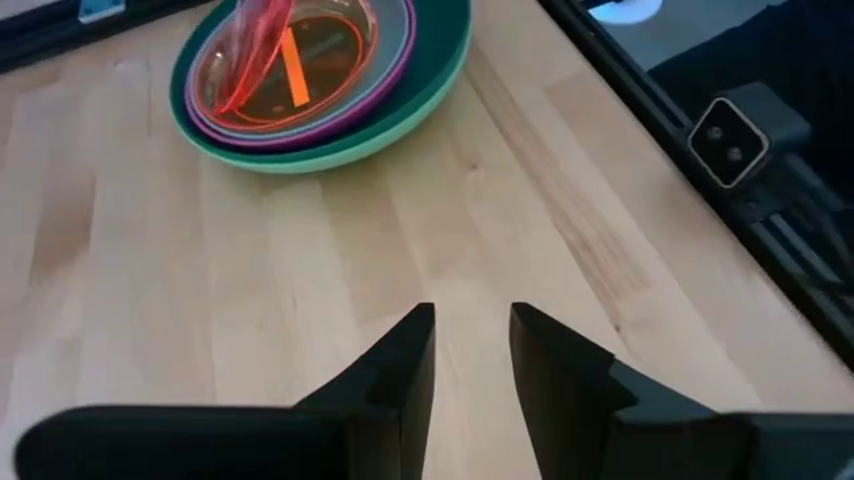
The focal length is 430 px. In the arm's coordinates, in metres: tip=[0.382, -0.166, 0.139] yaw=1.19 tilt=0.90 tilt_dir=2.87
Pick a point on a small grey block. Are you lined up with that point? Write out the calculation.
Small grey block: pixel (733, 140)
Going straight down, the gripper lands at: (487, 419)
Gap right in the picture ≈ 0.152 m
Gap up in the picture ≈ 0.140 m
Picture right, in the arm's axes = (cos(yaw), sin(yaw)) = (cos(1.19), sin(1.19)) = (0.372, 0.928)
Picture up, in the arm's axes = (-sin(yaw), cos(yaw)) = (-0.928, 0.372)
Move = gap right * picture right + gap up * picture up = 0.152 * (0.372, 0.928) + 0.140 * (-0.928, 0.372) = (-0.073, 0.193) m
New position = tip + move = (0.382, -0.166) + (-0.073, 0.193) = (0.309, 0.027) m
Length of the move = sqrt((-0.073)^2 + 0.193^2) = 0.206 m
Lined up (within 0.02 m)? 0.206 >= 0.02, so no
